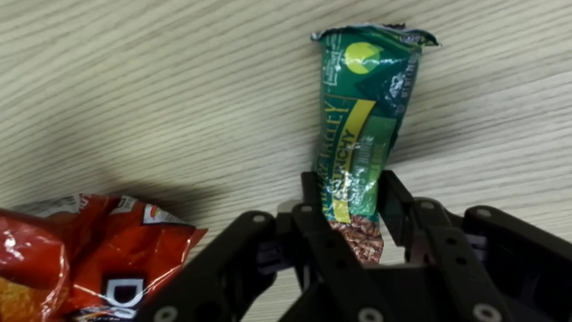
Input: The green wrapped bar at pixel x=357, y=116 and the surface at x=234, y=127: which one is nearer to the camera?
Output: The green wrapped bar at pixel x=357, y=116
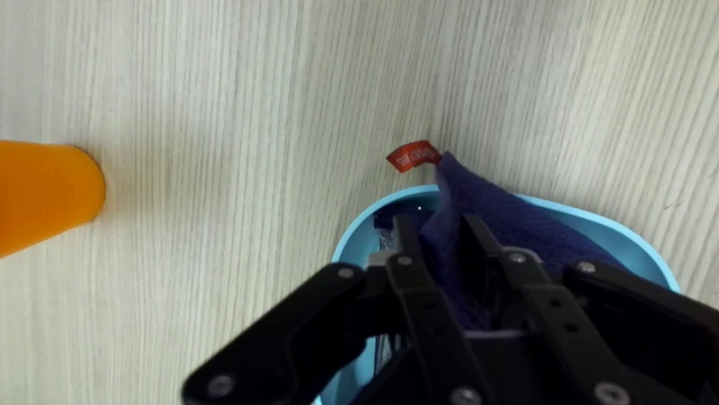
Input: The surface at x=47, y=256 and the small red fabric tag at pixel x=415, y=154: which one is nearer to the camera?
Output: The small red fabric tag at pixel x=415, y=154
